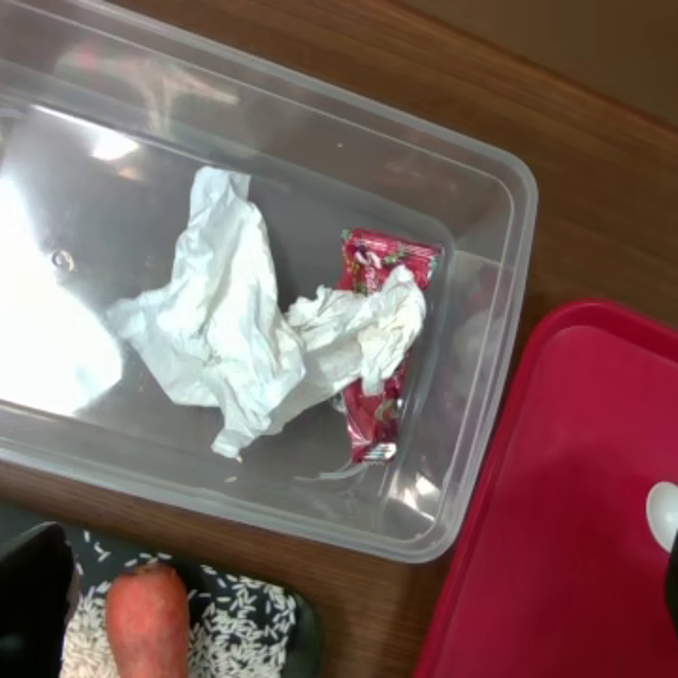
In gripper-forward terms, how far away is the red wrapper @ <385, 264> from the tips?

25.6 centimetres.

Q: how far are the fingertips from the crumpled white tissue @ <225, 321>?

23.6 centimetres.

